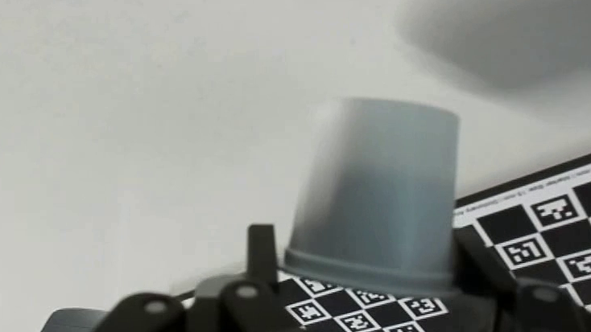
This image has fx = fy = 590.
What's the depth of the surface at column 250, row 158 in this frame, in centimeters? Just the number. Answer: 23.9
is the surface at column 512, row 21 nearer to camera compared to the surface at column 56, row 184 Answer: Yes.
Which is closer to the camera if you compare the surface at column 12, row 273 and the surface at column 363, row 190? Answer: surface at column 363, row 190
How far does the camera sit from the surface at column 379, row 180, in centimeters? Just the number. Answer: 14.8
What is the depth value of the surface at column 144, row 276, in centimeters? Just the number. Answer: 33.5
Give me the direct distance from the surface at column 363, row 190 to the surface at column 250, row 158. In centimeters, please. Just the number. Answer: 9.8
